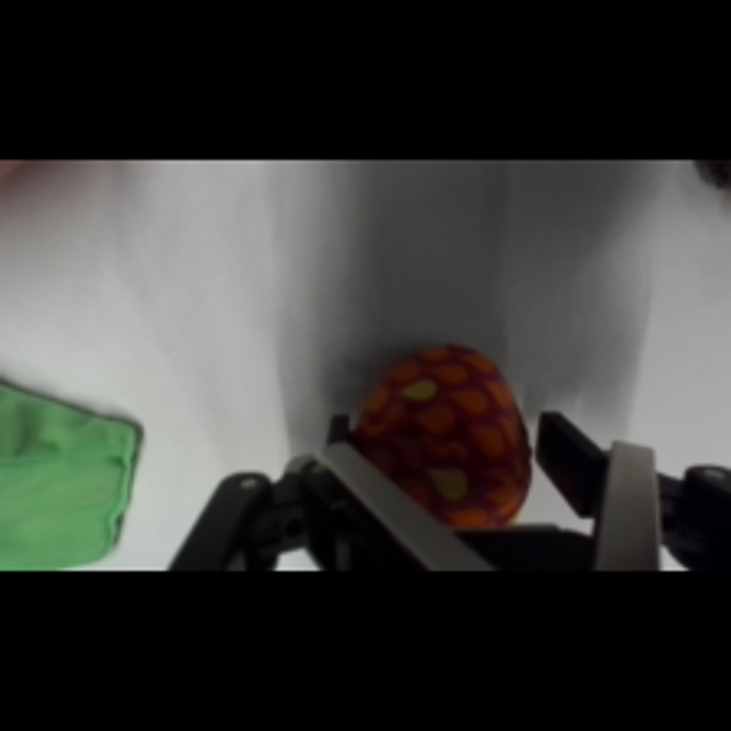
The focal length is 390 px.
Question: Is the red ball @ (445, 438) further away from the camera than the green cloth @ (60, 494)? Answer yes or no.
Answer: No

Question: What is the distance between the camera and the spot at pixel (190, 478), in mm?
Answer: Maybe 183 millimetres.

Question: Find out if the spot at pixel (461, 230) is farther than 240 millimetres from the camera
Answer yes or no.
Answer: No

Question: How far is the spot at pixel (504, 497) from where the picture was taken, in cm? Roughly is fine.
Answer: Approximately 12 centimetres.

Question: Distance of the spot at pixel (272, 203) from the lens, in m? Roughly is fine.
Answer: 0.14 metres.

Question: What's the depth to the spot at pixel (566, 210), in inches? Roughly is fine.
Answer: About 5 inches.

